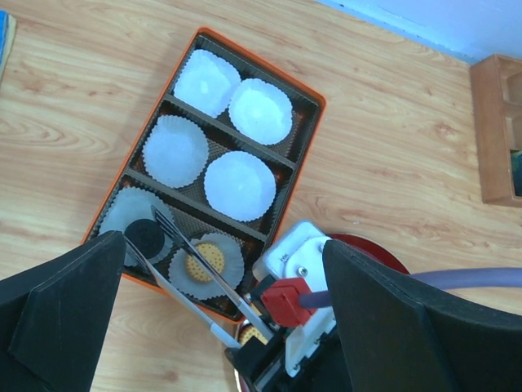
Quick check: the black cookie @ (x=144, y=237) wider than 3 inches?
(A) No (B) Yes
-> (A) No
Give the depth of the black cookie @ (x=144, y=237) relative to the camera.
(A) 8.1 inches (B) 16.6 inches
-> (B) 16.6 inches
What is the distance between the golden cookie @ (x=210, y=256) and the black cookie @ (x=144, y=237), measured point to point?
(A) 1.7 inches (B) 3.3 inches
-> (B) 3.3 inches
